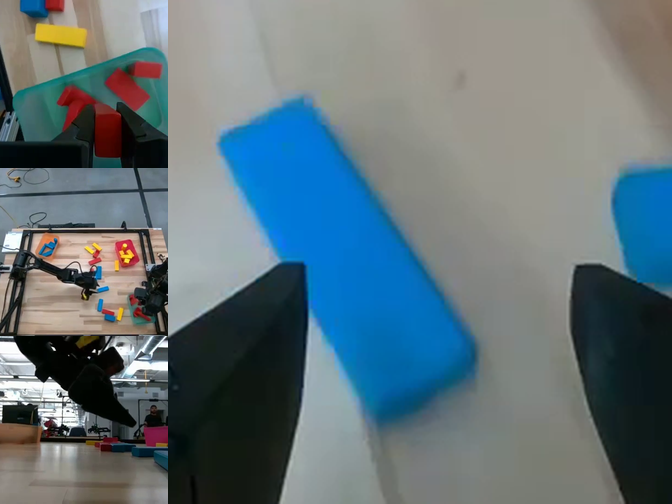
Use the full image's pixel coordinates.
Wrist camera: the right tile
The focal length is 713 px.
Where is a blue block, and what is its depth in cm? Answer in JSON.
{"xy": [341, 288], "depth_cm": 14.9}
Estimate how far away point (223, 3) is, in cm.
21.0
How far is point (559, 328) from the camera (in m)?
0.157
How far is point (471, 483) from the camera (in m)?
0.142
